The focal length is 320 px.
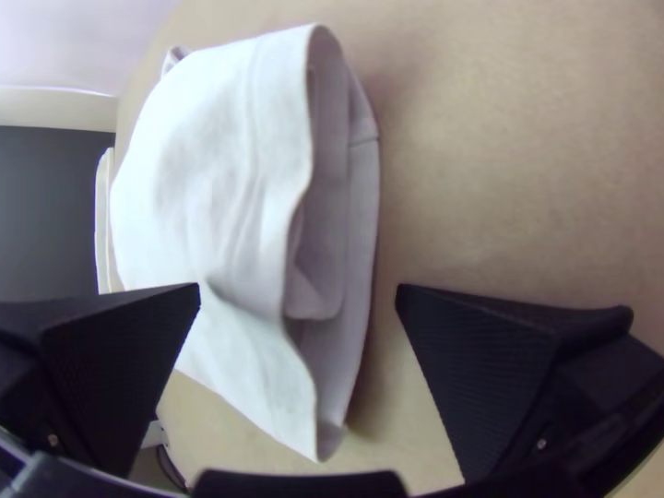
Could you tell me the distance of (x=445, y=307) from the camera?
0.257ft

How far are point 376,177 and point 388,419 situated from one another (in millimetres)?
99

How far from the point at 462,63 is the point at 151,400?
0.464 feet

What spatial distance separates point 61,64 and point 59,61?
21 millimetres

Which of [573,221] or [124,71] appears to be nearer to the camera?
[573,221]

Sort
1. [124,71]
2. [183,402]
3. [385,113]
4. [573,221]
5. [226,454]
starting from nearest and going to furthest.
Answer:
[573,221], [385,113], [226,454], [183,402], [124,71]

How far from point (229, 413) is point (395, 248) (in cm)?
19.7

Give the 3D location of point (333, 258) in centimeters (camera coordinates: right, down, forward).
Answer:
(0.0, 0.3, 10.9)

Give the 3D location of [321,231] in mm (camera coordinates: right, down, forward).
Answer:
(-4, -6, 105)

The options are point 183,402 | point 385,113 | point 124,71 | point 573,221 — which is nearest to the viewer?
point 573,221

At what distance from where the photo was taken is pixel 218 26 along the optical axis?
0.187 m

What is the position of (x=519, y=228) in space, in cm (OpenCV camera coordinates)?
(5.7, -0.5, 8.3)

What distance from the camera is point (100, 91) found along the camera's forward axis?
0.757 metres

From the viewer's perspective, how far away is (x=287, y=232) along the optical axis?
0.090 meters

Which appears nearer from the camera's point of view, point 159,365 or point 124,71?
point 159,365

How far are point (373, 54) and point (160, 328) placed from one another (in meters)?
0.122

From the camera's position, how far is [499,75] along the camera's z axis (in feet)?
0.258

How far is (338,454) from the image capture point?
0.141 m

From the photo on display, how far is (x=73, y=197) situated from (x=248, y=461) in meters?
1.580

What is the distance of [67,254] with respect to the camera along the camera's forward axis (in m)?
1.166

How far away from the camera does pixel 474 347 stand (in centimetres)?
6.7

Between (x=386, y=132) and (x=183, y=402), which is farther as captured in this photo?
(x=183, y=402)

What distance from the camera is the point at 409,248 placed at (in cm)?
10.9
